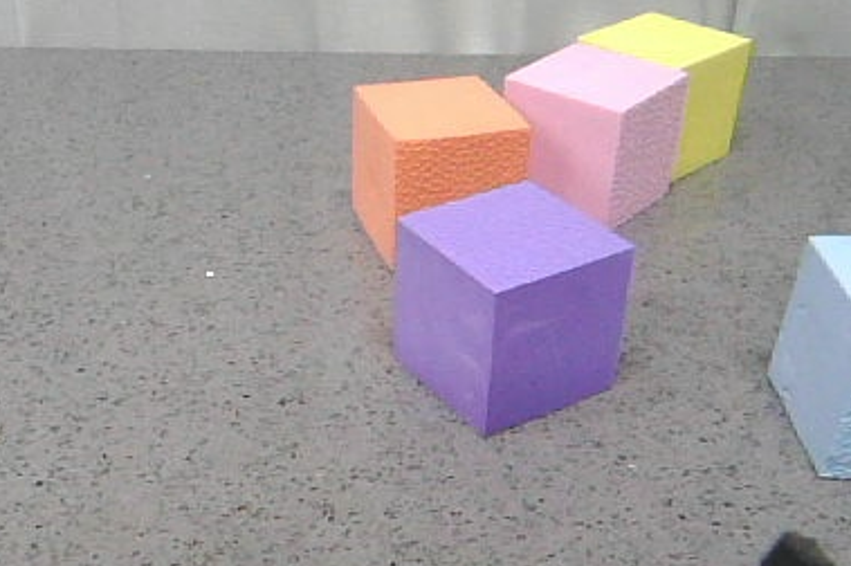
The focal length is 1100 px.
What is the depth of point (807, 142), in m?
0.595
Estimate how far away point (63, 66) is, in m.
0.669
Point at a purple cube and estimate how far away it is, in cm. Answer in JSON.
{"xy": [510, 288], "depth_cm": 35.2}
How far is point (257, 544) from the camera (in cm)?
34.1
